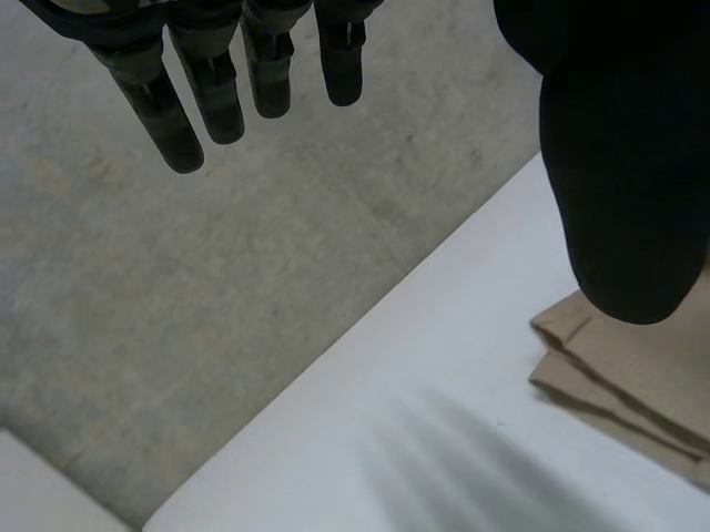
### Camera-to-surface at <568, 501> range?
23.6 cm

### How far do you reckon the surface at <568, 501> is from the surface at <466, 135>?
61.3 cm

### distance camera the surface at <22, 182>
56.3 cm

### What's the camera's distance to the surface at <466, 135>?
73.2 cm

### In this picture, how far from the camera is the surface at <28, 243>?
57.0 cm

